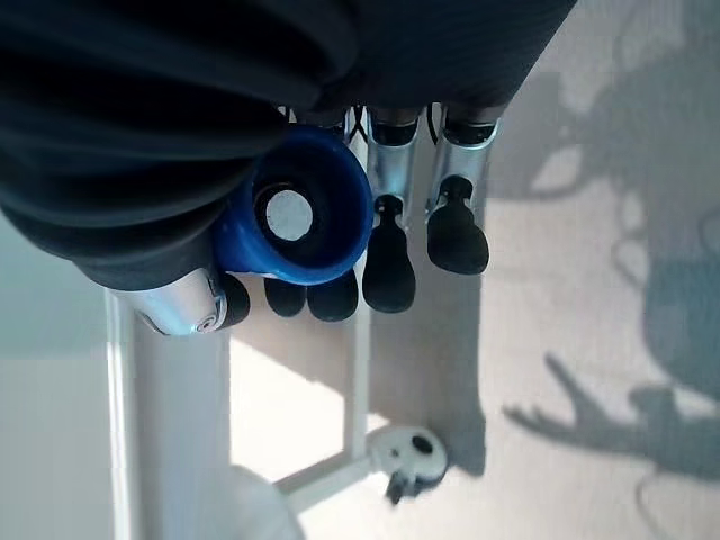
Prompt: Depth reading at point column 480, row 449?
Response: Around 60.8 centimeters.

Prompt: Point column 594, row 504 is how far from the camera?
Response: 48.7 centimeters.

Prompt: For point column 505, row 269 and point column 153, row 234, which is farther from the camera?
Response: Point column 505, row 269 is further away.

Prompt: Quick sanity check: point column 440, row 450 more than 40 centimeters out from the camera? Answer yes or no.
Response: yes

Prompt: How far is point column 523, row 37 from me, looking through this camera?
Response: Somewhere near 6.8 centimeters.

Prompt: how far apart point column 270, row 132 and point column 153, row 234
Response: Best guess: 2.8 centimeters.

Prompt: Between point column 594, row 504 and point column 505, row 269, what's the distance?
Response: Looks like 34.9 centimeters.

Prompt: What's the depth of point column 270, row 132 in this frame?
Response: 6.2 centimeters from the camera.

